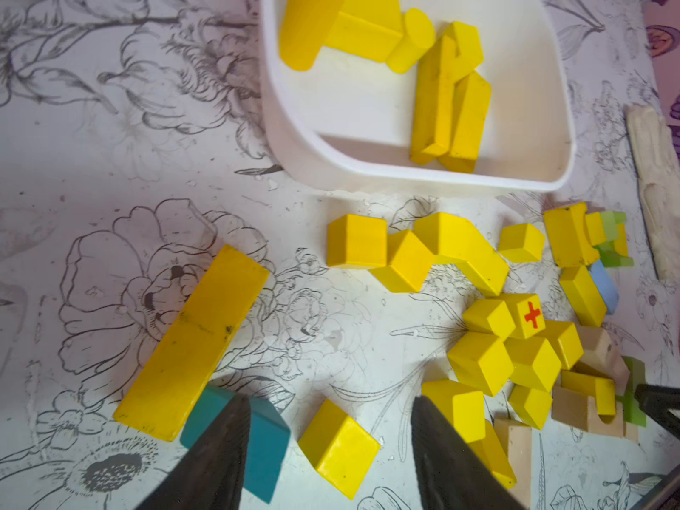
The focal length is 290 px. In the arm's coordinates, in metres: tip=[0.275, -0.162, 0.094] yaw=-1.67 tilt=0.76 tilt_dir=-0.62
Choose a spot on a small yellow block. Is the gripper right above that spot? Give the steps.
Small yellow block: at (339, 447)
Spot straight below the gripper: (270, 362)
Gap right in the picture ~ 0.032 m
Gap up in the picture ~ -0.038 m
Picture right, in the arm's axes = (cos(yaw), sin(yaw)) = (cos(-1.67), sin(-1.67)) = (-0.099, -0.995)
Picture up, in the arm's axes = (-sin(yaw), cos(yaw)) = (0.995, -0.099)
Move = gap right * picture right + gap up * picture up = 0.032 * (-0.099, -0.995) + (-0.038) * (0.995, -0.099) = (-0.041, -0.028) m
New position = tip + move = (0.275, -0.162) + (-0.041, -0.028) = (0.234, -0.190) m
Length of the move = sqrt((-0.041)**2 + (-0.028)**2) = 0.050 m
Lined up (within 0.02 m)? 0.050 >= 0.02, so no
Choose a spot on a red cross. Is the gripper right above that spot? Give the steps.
Red cross: at (535, 314)
Spot straight below the gripper: (270, 362)
Gap right in the picture ~ 0.213 m
Gap up in the picture ~ 0.025 m
Picture right, in the arm's axes = (cos(yaw), sin(yaw)) = (cos(-1.67), sin(-1.67)) = (-0.099, -0.995)
Picture up, in the arm's axes = (-sin(yaw), cos(yaw)) = (0.995, -0.099)
Move = gap right * picture right + gap up * picture up = 0.213 * (-0.099, -0.995) + 0.025 * (0.995, -0.099) = (0.004, -0.214) m
New position = tip + move = (0.275, -0.162) + (0.004, -0.214) = (0.279, -0.376) m
Length of the move = sqrt(0.004**2 + (-0.214)**2) = 0.214 m
Lined up (within 0.02 m)? 0.214 >= 0.02, so no
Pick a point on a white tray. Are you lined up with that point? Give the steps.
White tray: at (336, 109)
Spot straight below the gripper: (270, 362)
Gap right in the picture ~ 0.042 m
Gap up in the picture ~ 0.168 m
Picture right, in the arm's axes = (cos(yaw), sin(yaw)) = (cos(-1.67), sin(-1.67)) = (-0.099, -0.995)
Picture up, in the arm's axes = (-sin(yaw), cos(yaw)) = (0.995, -0.099)
Move = gap right * picture right + gap up * picture up = 0.042 * (-0.099, -0.995) + 0.168 * (0.995, -0.099) = (0.163, -0.058) m
New position = tip + move = (0.275, -0.162) + (0.163, -0.058) = (0.438, -0.220) m
Length of the move = sqrt(0.163**2 + (-0.058)**2) = 0.173 m
Lined up (within 0.02 m)? 0.173 >= 0.02, so no
